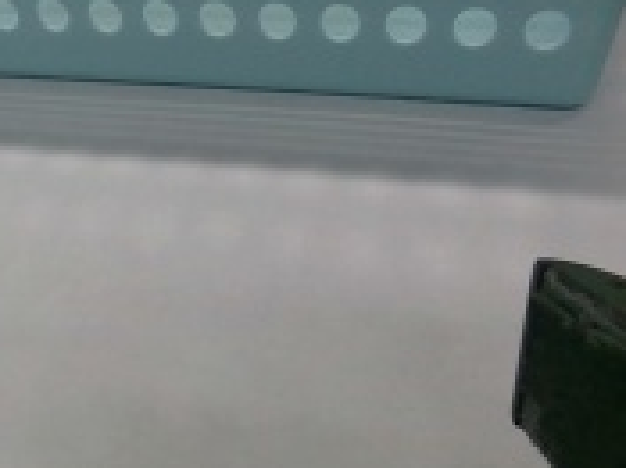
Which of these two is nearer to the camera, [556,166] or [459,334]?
[459,334]

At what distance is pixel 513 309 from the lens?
156mm

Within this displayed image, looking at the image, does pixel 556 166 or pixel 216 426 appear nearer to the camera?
pixel 216 426

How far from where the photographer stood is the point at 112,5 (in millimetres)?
192

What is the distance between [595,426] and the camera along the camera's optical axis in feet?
0.285

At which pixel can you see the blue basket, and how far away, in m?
(177, 33), 0.196 m

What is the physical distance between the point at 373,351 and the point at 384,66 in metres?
0.078

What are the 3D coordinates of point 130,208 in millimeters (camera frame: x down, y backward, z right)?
(-6, -177, -43)

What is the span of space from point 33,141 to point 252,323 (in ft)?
0.283

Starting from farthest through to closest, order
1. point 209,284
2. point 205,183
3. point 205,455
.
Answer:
point 205,183 > point 209,284 > point 205,455

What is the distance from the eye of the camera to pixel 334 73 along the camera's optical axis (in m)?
0.198

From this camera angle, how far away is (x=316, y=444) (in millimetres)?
134

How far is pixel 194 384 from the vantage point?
0.142m

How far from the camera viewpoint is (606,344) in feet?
0.278

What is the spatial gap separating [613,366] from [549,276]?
1.6 centimetres

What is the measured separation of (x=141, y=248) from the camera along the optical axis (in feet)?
0.551

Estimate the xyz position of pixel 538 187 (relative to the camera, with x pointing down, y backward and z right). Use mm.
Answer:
(-10, -180, 48)

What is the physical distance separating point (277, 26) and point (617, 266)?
0.302 feet
